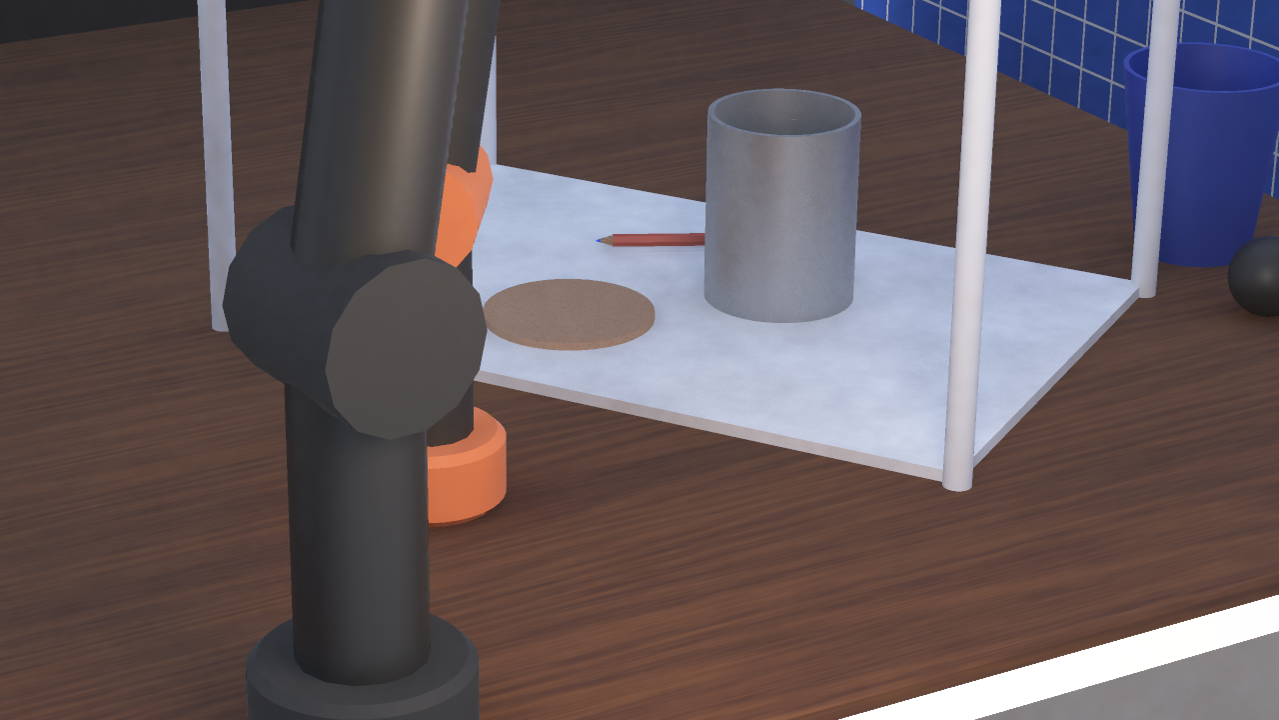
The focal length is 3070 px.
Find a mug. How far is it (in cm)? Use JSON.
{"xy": [781, 205], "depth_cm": 157.5}
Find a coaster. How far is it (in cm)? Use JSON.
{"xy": [569, 314], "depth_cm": 159.7}
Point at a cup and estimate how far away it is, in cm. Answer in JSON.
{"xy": [1209, 147], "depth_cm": 166.3}
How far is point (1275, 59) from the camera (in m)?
1.70
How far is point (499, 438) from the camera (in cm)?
139.7
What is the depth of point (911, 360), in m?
1.56
